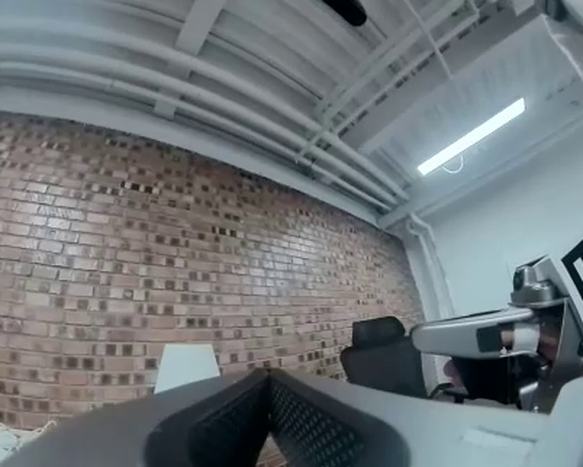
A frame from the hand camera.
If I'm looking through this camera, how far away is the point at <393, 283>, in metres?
About 2.573 metres.
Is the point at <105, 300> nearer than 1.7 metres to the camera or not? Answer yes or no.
Yes
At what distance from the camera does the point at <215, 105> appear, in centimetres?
Around 131.3 centimetres.
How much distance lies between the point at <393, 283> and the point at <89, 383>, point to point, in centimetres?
Estimated: 290.8 centimetres.
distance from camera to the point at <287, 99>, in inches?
Roughly 72.9 inches from the viewpoint.
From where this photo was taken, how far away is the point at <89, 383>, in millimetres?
It's about 515 millimetres away.
